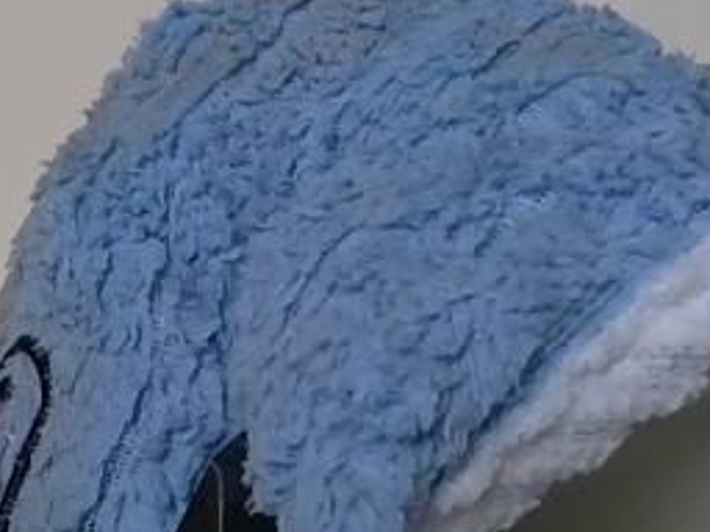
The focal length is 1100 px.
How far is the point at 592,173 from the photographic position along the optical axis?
97 mm

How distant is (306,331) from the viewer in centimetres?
9.6

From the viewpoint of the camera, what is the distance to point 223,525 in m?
0.091

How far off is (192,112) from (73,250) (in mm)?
18

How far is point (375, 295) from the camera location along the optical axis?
0.095m

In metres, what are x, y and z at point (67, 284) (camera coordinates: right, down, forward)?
(-0.029, 0.002, 0.107)

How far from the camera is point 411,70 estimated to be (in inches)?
4.28

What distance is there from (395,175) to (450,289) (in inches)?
0.54

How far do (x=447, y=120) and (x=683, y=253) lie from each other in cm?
2.5

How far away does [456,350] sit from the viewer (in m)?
0.091

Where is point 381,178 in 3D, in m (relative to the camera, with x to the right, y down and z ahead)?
(0.002, -0.008, 0.102)

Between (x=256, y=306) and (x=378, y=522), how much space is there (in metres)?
0.025

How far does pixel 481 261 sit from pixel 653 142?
0.059 ft

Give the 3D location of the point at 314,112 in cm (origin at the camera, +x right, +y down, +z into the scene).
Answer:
(-0.4, -1.5, 10.8)

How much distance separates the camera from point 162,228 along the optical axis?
0.348 feet

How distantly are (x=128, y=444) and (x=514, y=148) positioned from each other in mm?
44

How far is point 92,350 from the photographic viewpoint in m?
0.103

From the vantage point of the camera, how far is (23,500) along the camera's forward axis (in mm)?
99
